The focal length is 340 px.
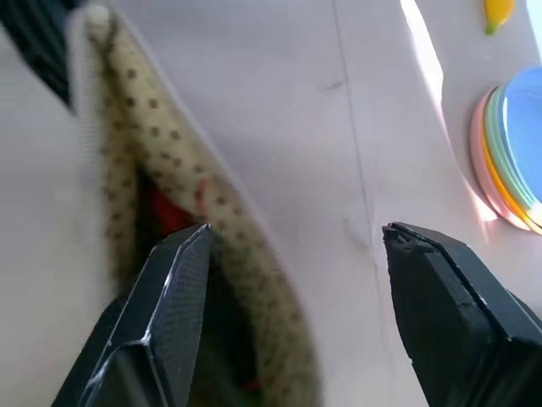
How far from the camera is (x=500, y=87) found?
0.369 m

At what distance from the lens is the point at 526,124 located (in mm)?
386

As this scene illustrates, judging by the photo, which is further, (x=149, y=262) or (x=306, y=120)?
(x=306, y=120)

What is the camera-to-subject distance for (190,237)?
83 mm

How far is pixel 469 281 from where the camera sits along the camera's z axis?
0.064 meters

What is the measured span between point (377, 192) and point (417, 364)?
0.251m

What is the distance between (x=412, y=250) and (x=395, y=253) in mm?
11

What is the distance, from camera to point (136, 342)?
0.056m

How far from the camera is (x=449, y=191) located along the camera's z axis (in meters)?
0.353

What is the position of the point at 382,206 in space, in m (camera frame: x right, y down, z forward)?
(0.108, 0.003, 0.310)

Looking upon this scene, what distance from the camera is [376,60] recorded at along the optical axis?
1.153 ft

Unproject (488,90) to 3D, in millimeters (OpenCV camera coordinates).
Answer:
(288, -147, 429)

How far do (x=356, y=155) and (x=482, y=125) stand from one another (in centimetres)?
16.8

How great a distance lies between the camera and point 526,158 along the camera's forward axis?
377mm

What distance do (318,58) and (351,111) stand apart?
59 millimetres

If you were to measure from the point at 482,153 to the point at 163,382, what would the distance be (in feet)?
1.314

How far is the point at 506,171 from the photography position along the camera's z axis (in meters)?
0.334

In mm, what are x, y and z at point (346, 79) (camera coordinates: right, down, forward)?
(79, -122, 327)

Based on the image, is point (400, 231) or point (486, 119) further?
point (486, 119)

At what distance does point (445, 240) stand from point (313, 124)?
233 millimetres

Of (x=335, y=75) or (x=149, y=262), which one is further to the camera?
(x=335, y=75)

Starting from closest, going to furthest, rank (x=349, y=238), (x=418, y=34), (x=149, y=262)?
(x=149, y=262) → (x=349, y=238) → (x=418, y=34)

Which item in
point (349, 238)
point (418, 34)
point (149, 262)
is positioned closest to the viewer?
point (149, 262)
